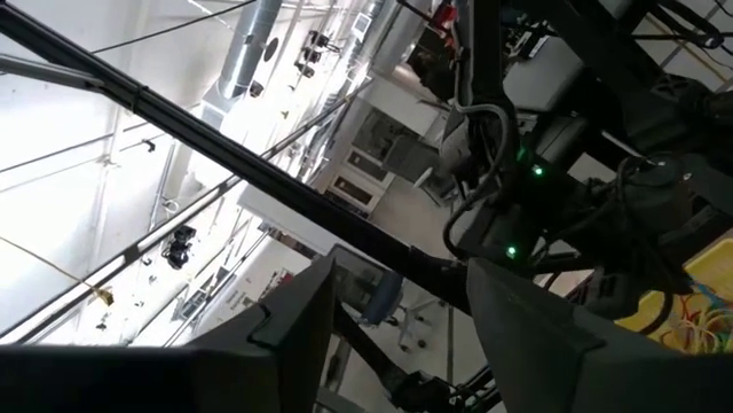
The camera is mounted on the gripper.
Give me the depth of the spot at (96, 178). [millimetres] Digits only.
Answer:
3004
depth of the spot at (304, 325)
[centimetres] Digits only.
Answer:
7.4
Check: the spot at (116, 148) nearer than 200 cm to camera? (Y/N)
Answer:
N
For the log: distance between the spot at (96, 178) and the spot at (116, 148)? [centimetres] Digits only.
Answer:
29.1
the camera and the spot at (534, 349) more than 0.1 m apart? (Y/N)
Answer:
N
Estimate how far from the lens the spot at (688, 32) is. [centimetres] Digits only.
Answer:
109.2
